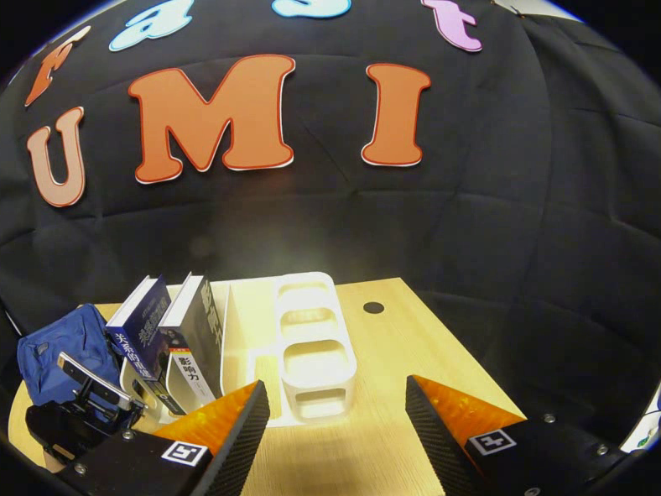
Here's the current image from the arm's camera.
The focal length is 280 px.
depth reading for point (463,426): 8 cm
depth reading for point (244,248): 66 cm
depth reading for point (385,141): 59 cm
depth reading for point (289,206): 63 cm
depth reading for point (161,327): 26 cm
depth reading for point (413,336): 56 cm
